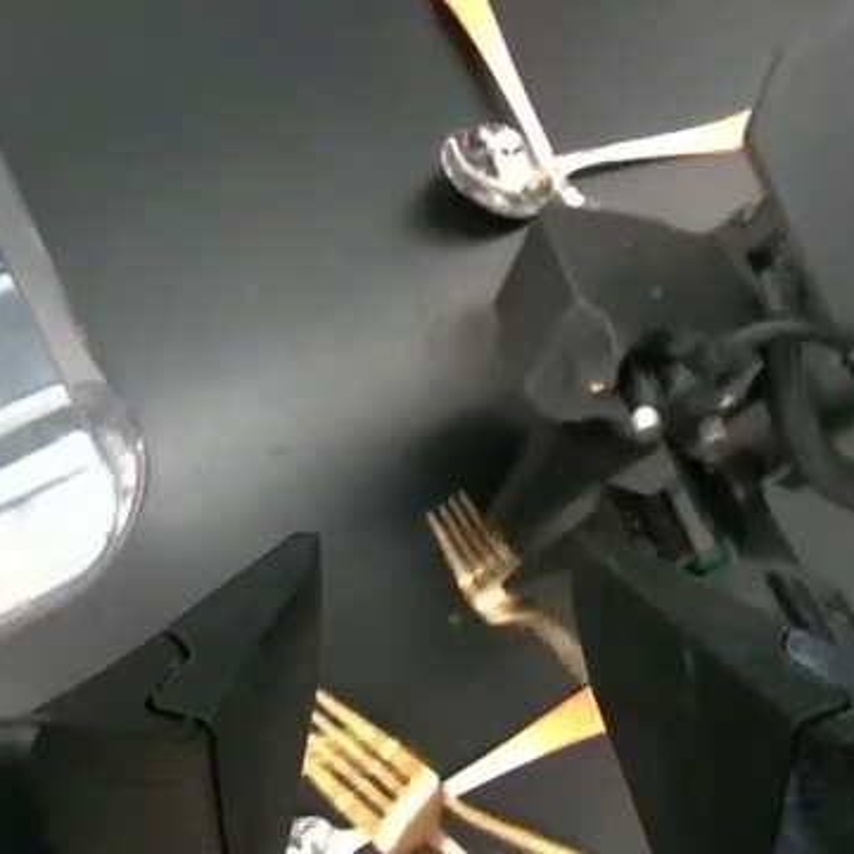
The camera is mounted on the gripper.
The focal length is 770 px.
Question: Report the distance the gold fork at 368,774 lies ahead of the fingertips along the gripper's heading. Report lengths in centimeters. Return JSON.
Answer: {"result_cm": 11}

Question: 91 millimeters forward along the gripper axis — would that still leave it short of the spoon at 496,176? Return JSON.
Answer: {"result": true}

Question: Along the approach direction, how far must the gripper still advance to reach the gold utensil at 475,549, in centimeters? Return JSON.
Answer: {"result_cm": 17}

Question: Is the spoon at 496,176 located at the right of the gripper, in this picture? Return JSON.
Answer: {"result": true}

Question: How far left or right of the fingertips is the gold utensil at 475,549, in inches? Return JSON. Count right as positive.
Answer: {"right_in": 1}

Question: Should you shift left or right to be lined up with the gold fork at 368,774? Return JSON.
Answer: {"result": "left"}

